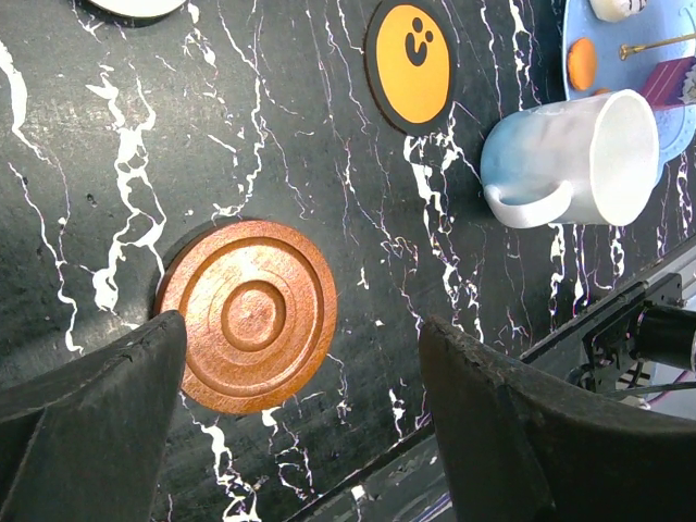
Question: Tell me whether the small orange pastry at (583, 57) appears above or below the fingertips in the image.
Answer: above

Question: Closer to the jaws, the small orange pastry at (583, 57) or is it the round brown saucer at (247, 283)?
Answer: round brown saucer

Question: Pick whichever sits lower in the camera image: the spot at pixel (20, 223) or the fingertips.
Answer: the fingertips

